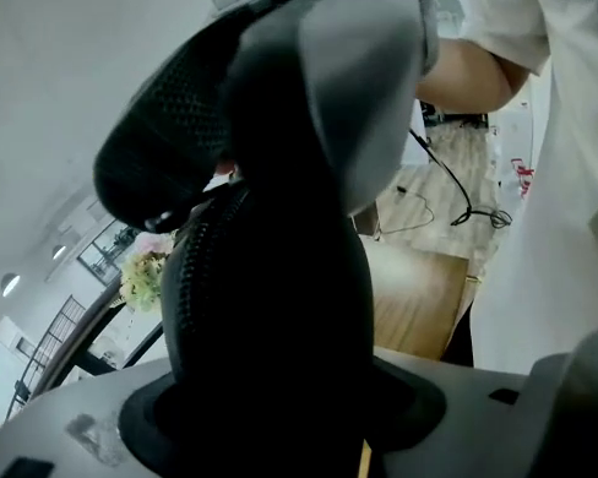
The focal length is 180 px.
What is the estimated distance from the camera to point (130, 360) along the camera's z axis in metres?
0.43

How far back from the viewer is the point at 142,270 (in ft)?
1.09

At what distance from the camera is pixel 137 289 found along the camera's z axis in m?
0.32

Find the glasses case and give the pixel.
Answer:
[267, 313]

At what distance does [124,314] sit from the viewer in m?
4.08
